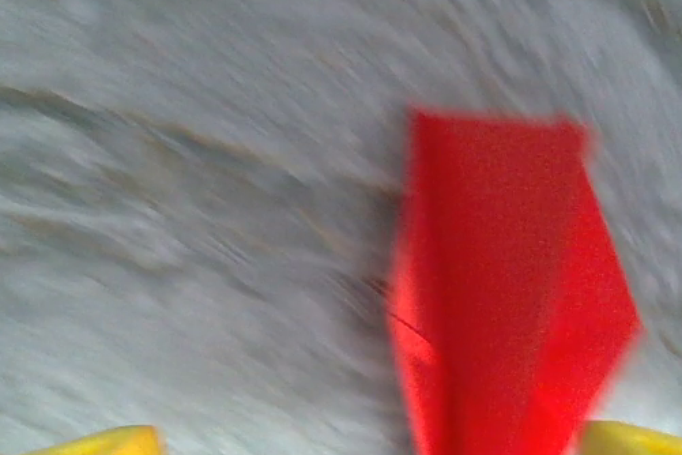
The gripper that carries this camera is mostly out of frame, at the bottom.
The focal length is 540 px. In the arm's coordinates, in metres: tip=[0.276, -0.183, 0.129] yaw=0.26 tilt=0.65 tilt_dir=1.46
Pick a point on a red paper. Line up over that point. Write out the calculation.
Red paper: pixel (515, 320)
Spot straight below the gripper: (286, 390)
Gap right in the picture ≈ 0.075 m
Gap up in the picture ≈ 0.026 m
Picture right, in the arm's axes = (cos(yaw), sin(yaw)) = (cos(0.26), sin(0.26)) = (0.966, 0.257)
Picture up, in the arm's axes = (-sin(yaw), cos(yaw)) = (-0.257, 0.966)
Move = gap right × picture right + gap up × picture up = 0.075 × (0.966, 0.257) + 0.026 × (-0.257, 0.966) = (0.066, 0.044) m
New position = tip + move = (0.276, -0.183) + (0.066, 0.044) = (0.342, -0.139) m
Length of the move = √(0.066² + 0.044²) = 0.079 m
Already lined up (within 0.02 m)? 0.079 ≥ 0.02, so no
